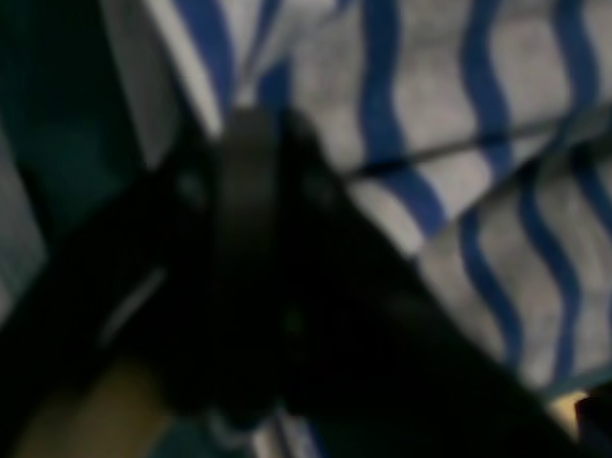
Prompt: I need the actual distance from the point at [394, 104] to the T-shirt at [576, 5], not the on-screen one. A rough figure will do. Don't use digits.
Response: fifty-four millimetres

Prompt: I need the actual distance from the point at [528, 238] to the point at [604, 165], not the on-screen one. A rough figure will do. Don't use digits.
Response: twenty-nine millimetres

Prompt: I need the actual distance from the point at [578, 170] to the point at [447, 207], not the on-screen one. A rough figure will do. Don't use digits.
Response: forty-four millimetres

Prompt: I need the actual distance from the point at [571, 135] to the point at [132, 169], not the on-screen one. A rough figure will do. Don't use digits.
Response: one hundred thirteen millimetres

Prompt: Camera distance of the T-shirt at [576, 5]? A rough figure will do. Don't use digits.
Response: one hundred eighty millimetres

Prompt: Which has more distance from the camera: the point at [528, 238] or the point at [394, 104]?
Response: the point at [528, 238]

Prompt: For this image, is the point at [132, 169] less than 79 millimetres away from the camera? True or false?
Response: false

